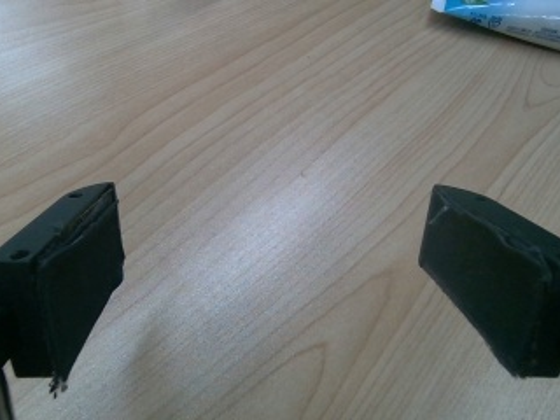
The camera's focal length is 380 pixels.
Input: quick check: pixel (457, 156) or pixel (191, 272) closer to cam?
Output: pixel (191, 272)
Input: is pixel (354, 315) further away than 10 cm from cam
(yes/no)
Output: yes
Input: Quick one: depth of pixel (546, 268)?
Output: roughly 7.0 cm
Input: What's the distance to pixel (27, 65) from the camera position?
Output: roughly 18.3 cm
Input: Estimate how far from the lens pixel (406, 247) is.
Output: roughly 15.8 cm
